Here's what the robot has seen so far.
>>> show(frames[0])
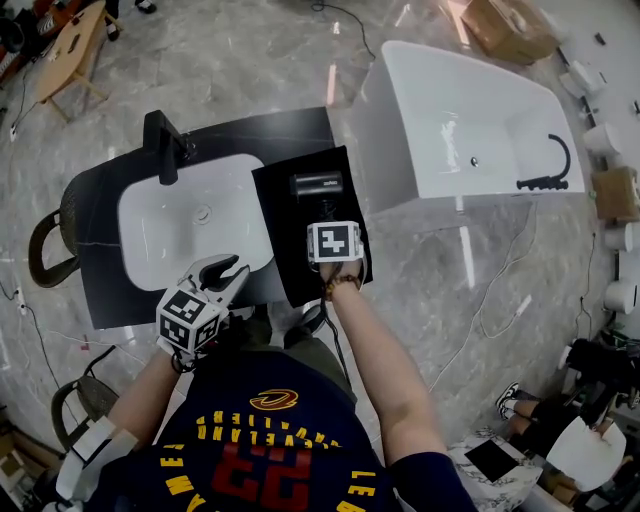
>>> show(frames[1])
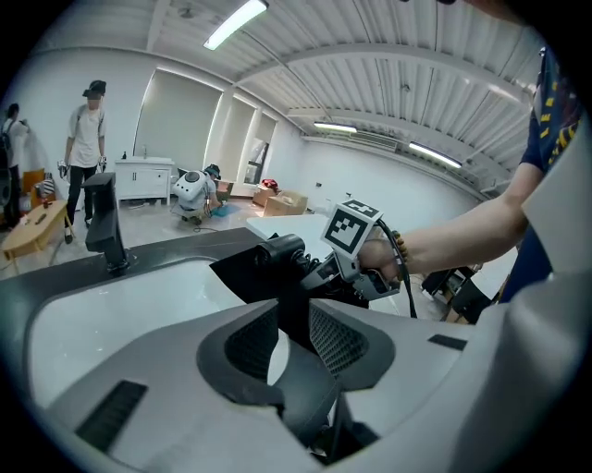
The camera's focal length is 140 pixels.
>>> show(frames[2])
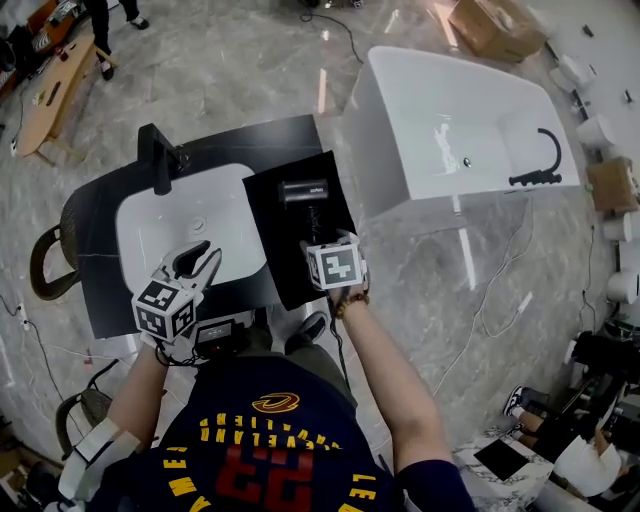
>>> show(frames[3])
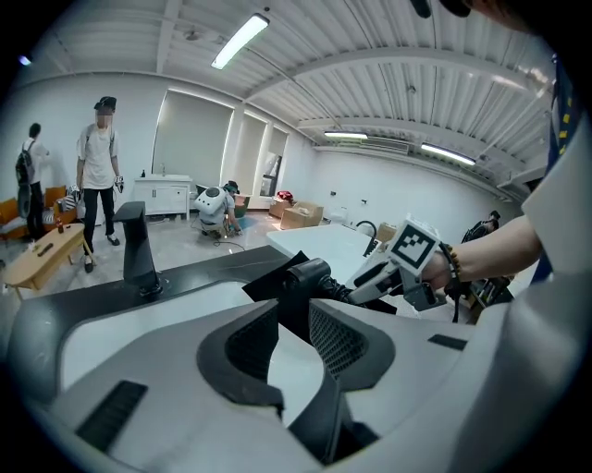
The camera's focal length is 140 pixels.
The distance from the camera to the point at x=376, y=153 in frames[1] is 3.45m.
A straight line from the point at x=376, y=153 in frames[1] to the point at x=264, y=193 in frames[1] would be 3.51m long.
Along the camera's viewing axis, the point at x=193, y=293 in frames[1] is 0.24m out.
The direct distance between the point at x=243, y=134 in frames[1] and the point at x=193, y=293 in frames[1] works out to 4.17m.
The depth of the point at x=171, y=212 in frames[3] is 2.10m.
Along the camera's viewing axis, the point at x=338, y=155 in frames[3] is 4.42m out.
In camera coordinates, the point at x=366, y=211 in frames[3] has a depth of 4.11m.
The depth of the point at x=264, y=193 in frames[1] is 3.63m.
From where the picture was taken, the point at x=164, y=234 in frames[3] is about 1.73m away.
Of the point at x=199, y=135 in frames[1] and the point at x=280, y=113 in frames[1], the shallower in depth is the point at x=199, y=135 in frames[1].
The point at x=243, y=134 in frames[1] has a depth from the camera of 3.16m.
